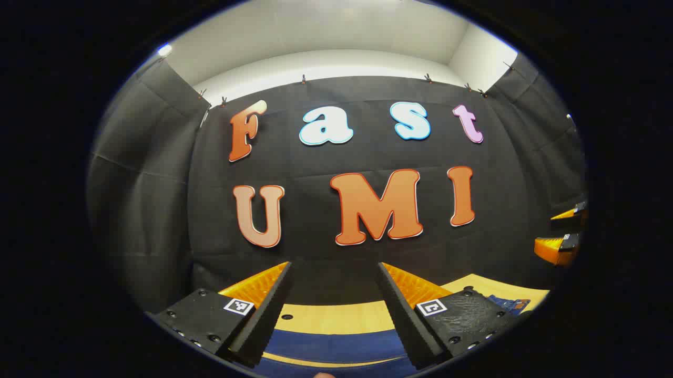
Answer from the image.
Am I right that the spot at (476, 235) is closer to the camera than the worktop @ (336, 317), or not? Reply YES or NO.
NO
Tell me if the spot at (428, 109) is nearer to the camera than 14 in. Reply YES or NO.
NO
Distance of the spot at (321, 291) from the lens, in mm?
Somewhere near 676 mm.
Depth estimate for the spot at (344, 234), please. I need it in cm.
Approximately 69 cm.
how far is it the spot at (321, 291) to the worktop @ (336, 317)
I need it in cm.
Around 19 cm.
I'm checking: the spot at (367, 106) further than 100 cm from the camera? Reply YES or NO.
NO
